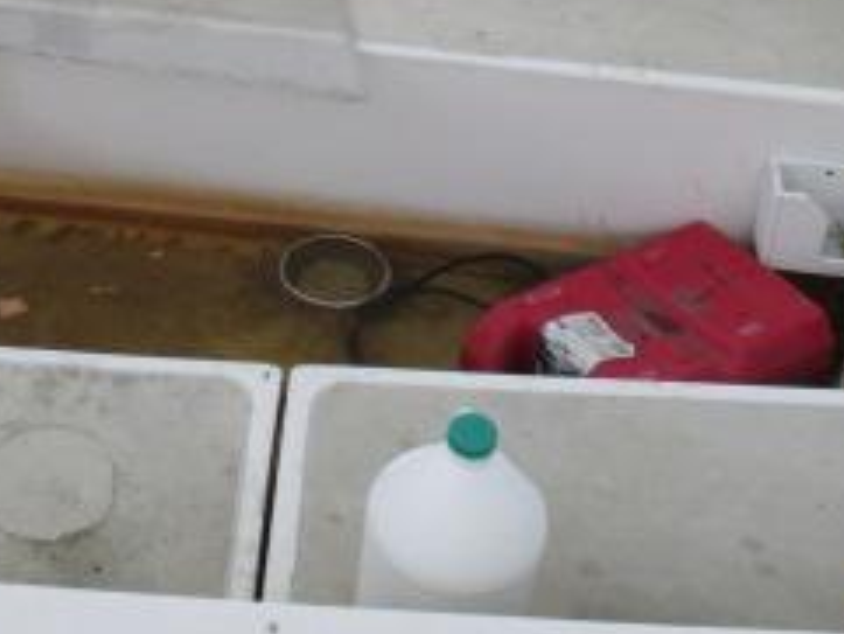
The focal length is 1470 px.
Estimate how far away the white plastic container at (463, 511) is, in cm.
163.0
